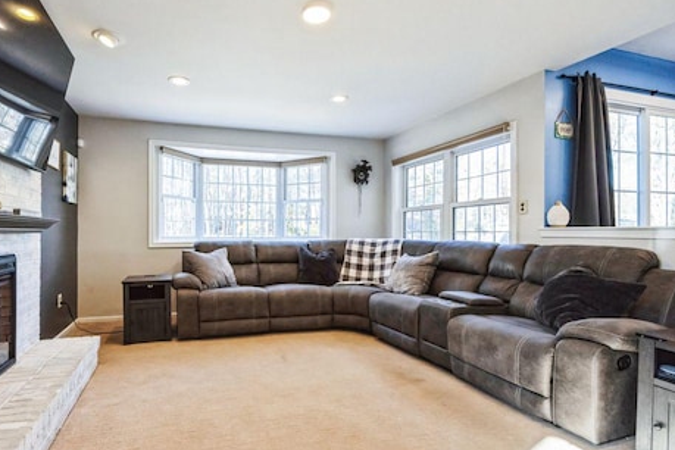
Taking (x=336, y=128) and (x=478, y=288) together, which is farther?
(x=336, y=128)

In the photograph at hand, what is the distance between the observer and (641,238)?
2.66 m

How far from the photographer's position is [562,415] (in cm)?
207

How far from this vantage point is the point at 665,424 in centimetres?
180

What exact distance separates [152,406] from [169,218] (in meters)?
2.84

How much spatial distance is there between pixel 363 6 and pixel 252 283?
307 centimetres

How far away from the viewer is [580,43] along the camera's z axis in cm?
287

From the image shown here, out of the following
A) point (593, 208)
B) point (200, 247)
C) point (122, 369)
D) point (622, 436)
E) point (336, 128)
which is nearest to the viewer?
point (622, 436)

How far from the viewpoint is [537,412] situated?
7.16 ft

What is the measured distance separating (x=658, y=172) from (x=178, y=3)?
13.9 ft

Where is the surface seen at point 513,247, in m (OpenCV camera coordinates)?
(1.43, 0.19, 3.32)

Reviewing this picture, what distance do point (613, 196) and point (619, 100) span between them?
2.74ft

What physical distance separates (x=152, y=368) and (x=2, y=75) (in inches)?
84.3

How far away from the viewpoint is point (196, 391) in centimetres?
229

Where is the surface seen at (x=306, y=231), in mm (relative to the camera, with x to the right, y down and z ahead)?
(-497, 98, 5296)

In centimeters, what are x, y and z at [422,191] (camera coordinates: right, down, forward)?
(105, -43, 498)

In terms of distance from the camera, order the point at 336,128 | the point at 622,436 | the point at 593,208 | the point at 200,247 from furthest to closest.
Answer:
the point at 336,128 → the point at 200,247 → the point at 593,208 → the point at 622,436

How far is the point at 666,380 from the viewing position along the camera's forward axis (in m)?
1.82

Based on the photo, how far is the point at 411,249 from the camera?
14.1 ft

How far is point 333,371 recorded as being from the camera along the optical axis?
2.75 metres

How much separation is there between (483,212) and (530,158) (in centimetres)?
80

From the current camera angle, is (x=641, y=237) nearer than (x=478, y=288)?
Yes

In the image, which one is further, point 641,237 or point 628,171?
point 628,171
